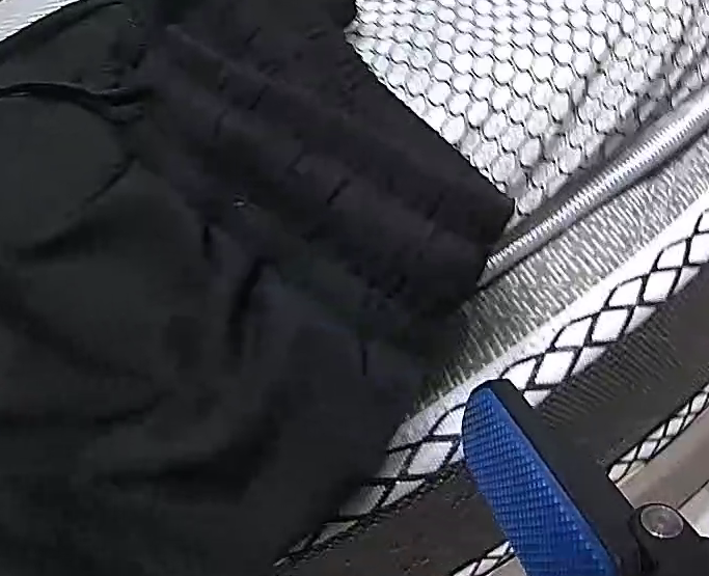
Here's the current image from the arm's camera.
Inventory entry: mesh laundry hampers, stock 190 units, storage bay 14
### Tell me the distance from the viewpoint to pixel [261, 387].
Around 154 millimetres.

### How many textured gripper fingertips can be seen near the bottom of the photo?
There is one textured gripper fingertip in view.

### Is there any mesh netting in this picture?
Yes, there is.

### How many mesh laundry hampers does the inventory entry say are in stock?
The entry lists 190 units in stock.

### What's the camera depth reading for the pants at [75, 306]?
Around 171 millimetres.

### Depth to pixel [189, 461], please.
Around 151 millimetres.

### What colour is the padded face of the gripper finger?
Blue

